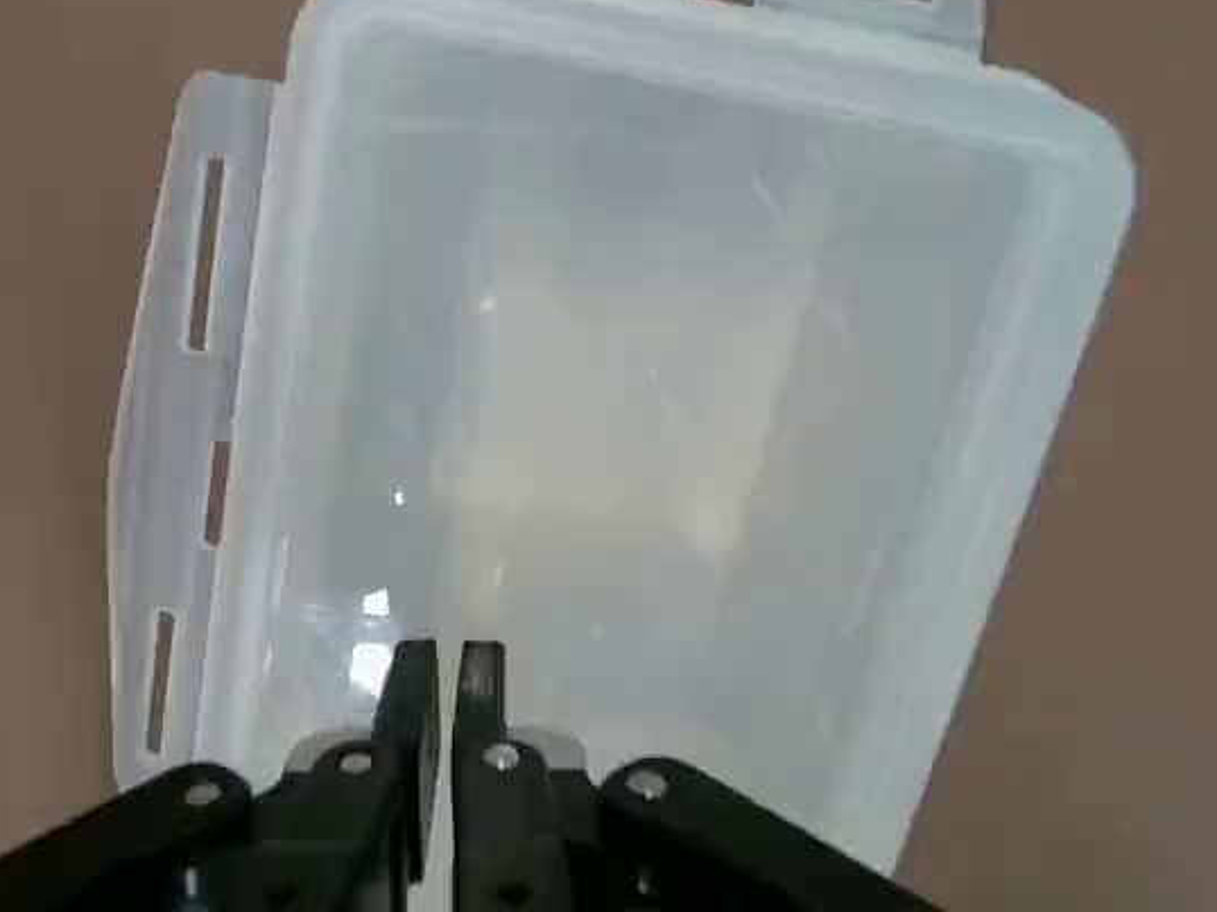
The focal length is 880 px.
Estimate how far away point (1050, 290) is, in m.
0.18
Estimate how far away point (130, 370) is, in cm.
29.2
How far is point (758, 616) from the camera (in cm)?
29.7
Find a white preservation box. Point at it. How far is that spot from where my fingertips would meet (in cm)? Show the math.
Where the fingertips would meet: at (452, 679), depth ≈ 15.6 cm
White preservation box: at (645, 356), depth ≈ 28.0 cm
Ahead = object depth - fingertip depth = 28.0 - 15.6 = 12.4 cm
Right of the fingertips ≈ 5.5 cm
Down from the fingertips ≈ -6.0 cm
Total distance = sqrt(ahead^2 + right^2 + down^2) = sqrt(12.4^2 + 5.5^2 + (-6.0)^2) = 14.8 cm
